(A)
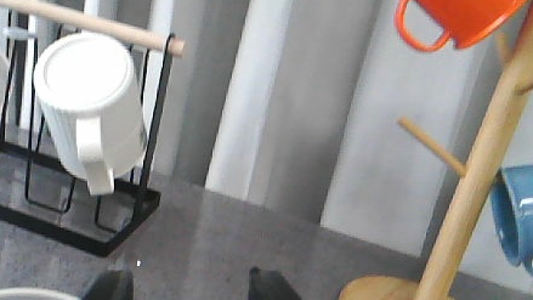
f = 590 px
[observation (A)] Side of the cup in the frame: left.
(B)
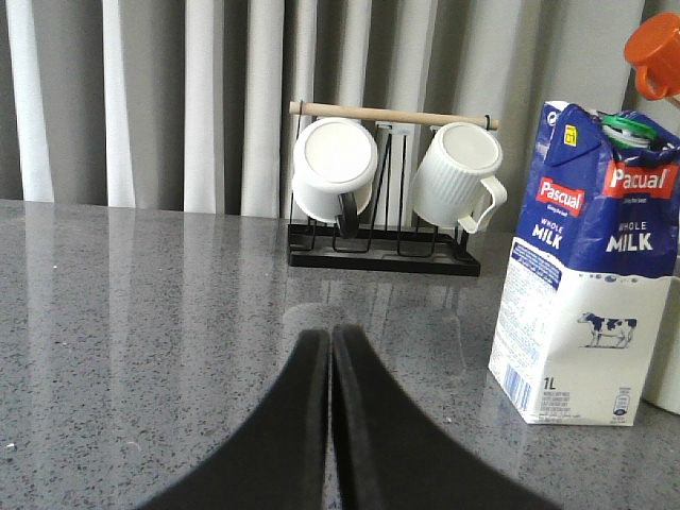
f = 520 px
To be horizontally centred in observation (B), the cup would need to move left.
